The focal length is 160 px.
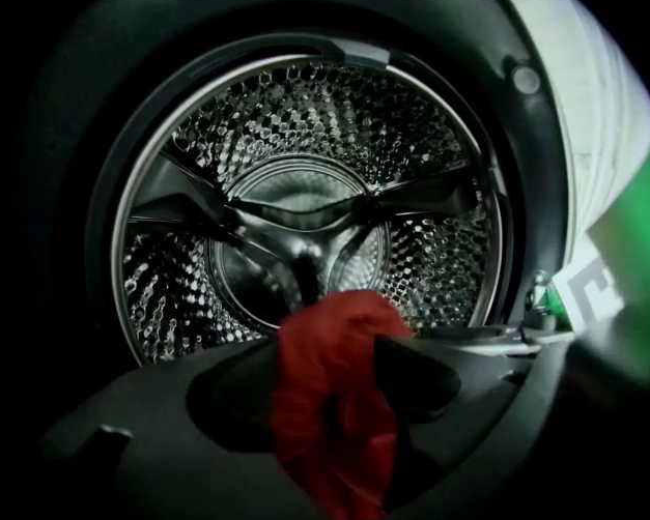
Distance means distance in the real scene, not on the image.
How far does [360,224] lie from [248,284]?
0.342 meters

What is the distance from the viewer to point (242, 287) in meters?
0.363

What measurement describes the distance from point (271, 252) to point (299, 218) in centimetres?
11.3

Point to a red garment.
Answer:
(337, 417)

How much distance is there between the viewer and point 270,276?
38.0 cm

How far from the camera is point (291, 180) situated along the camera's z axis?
374 millimetres

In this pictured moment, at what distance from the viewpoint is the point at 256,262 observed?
0.371m

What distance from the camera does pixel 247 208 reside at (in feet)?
1.154

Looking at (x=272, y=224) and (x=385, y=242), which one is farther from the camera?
(x=385, y=242)

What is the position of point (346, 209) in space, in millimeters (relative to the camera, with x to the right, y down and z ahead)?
(60, -139, 415)

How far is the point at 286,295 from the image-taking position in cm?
38.8

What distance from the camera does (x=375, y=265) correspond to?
0.468 metres

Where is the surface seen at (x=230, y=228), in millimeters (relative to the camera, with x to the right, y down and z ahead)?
(-229, -77, 343)

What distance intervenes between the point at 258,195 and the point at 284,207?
72 mm

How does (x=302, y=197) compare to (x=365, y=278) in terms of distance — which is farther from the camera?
(x=365, y=278)

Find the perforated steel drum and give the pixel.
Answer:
(306, 128)

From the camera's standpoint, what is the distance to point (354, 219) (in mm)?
425

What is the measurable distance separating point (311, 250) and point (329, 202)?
5.41 inches
